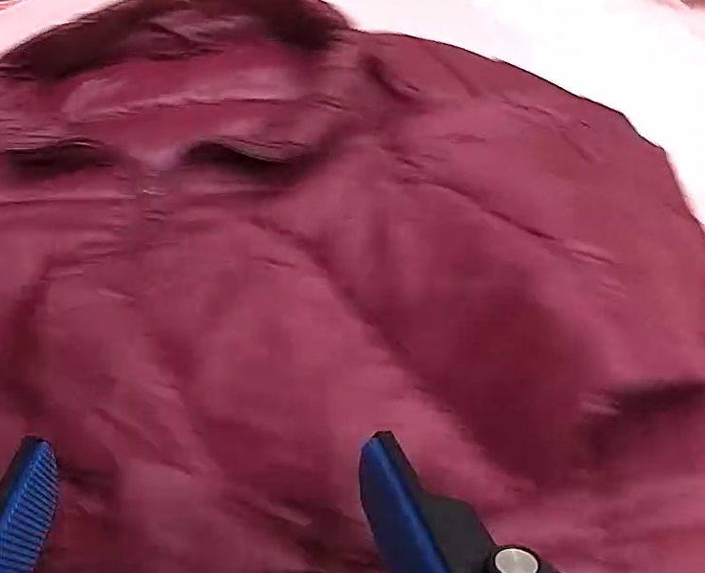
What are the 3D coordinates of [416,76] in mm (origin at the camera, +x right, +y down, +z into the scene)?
(39, -113, 310)

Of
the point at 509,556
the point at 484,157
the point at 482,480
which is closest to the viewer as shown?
the point at 509,556

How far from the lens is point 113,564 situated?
146 millimetres

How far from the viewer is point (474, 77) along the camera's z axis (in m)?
0.31

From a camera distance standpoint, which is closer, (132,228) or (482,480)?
(482,480)

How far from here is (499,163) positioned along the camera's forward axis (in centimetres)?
27.0

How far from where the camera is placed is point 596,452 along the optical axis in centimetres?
17.5

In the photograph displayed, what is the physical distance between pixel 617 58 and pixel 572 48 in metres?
0.04

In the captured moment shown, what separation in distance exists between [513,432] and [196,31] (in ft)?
0.98

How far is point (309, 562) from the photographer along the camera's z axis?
0.495ft

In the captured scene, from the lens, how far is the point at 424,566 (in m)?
0.08

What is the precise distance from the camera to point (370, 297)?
22.1 cm

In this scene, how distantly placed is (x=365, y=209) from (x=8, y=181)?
0.634ft

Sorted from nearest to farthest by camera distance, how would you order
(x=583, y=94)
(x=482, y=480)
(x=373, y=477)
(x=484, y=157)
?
(x=373, y=477), (x=482, y=480), (x=484, y=157), (x=583, y=94)

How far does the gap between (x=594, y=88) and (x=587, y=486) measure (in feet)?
0.91

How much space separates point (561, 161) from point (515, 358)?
0.405 feet

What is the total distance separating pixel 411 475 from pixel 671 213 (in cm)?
20.9

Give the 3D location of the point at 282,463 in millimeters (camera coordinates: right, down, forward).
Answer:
(-19, 52, 169)

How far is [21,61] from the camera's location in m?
0.31

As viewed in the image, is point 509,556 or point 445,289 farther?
point 445,289

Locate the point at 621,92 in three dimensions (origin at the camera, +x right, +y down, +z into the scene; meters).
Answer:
(0.183, -0.124, 0.349)

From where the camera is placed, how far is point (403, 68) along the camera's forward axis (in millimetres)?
313

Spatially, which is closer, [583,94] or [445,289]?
[445,289]
